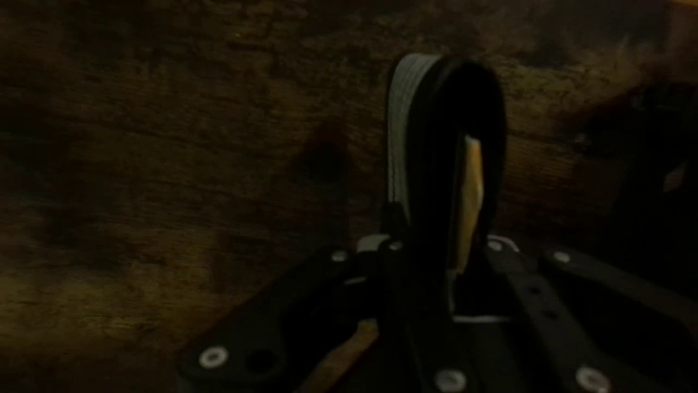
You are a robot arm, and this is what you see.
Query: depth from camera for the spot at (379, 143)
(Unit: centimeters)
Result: Somewhere near 24.1 centimeters.
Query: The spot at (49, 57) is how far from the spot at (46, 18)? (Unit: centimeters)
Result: Around 1.9 centimeters.
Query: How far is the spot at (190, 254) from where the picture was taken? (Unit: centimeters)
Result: I'd estimate 25.2 centimeters.
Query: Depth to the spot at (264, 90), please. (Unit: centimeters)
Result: Looks like 22.6 centimeters.
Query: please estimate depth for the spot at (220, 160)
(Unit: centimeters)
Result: It's about 23.6 centimeters away.
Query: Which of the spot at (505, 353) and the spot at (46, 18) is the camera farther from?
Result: The spot at (46, 18) is deeper.
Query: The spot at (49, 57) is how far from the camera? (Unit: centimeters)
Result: Depth: 21.1 centimeters.
